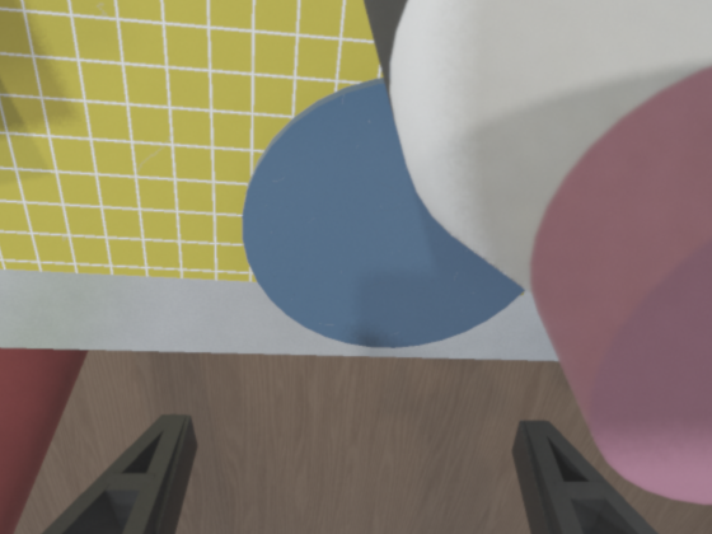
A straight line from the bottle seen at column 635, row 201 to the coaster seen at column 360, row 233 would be 0.140 m long.
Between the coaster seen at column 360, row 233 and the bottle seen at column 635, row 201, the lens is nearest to the bottle.
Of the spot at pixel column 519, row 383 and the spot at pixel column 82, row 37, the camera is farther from the spot at pixel column 519, row 383.
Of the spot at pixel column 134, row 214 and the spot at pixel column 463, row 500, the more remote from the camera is the spot at pixel column 463, row 500.
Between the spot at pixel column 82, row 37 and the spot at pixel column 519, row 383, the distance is 1.177 m.
